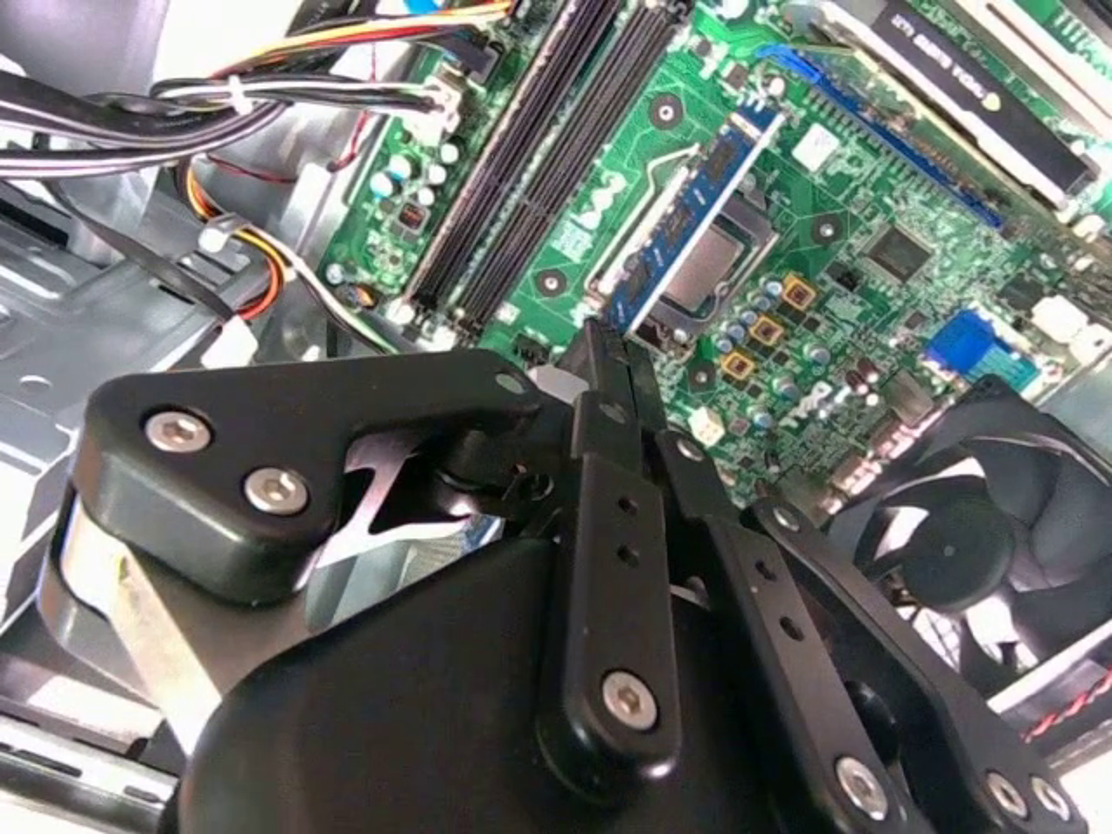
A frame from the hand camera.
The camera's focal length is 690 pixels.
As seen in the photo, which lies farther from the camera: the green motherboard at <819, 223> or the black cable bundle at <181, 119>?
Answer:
The green motherboard
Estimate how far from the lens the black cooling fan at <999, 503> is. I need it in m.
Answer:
0.203 m
